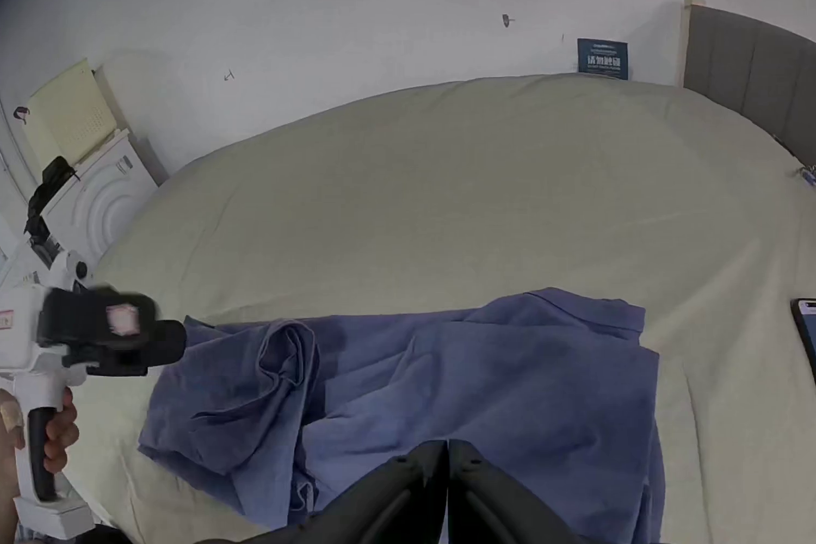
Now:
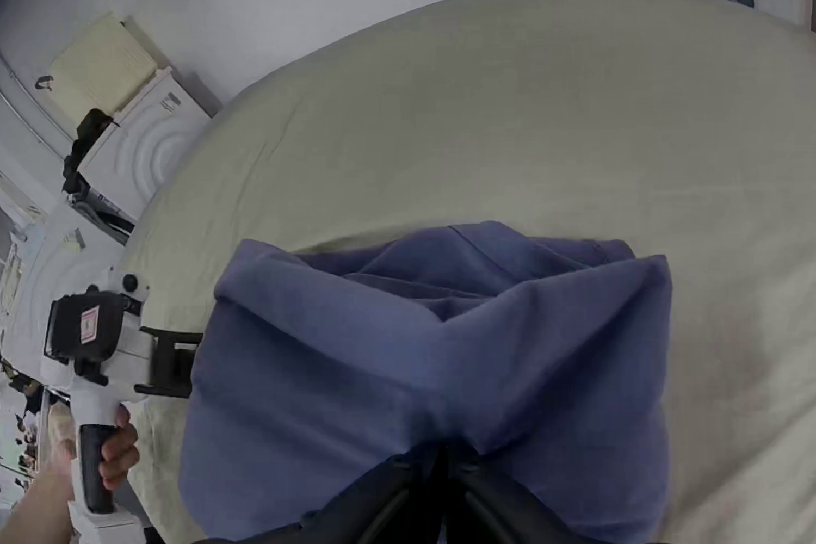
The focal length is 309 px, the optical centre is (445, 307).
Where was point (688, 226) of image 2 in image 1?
[420, 285]
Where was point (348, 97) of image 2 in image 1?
[264, 199]
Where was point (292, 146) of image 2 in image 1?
[225, 235]
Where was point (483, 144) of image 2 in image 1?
[327, 246]
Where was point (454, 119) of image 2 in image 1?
[318, 228]
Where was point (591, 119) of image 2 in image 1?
[390, 225]
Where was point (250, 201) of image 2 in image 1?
[194, 273]
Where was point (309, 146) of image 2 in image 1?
[235, 238]
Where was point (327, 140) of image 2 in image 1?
[247, 235]
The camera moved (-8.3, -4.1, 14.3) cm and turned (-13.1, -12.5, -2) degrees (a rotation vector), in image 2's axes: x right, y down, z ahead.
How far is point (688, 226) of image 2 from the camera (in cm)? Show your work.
In image 1: (420, 285)
Lens distortion: too large to triangulate
Depth ~ 12.0 cm
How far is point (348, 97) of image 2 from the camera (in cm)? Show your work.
In image 1: (264, 199)
Lens distortion: too large to triangulate
Depth ~ 30.8 cm
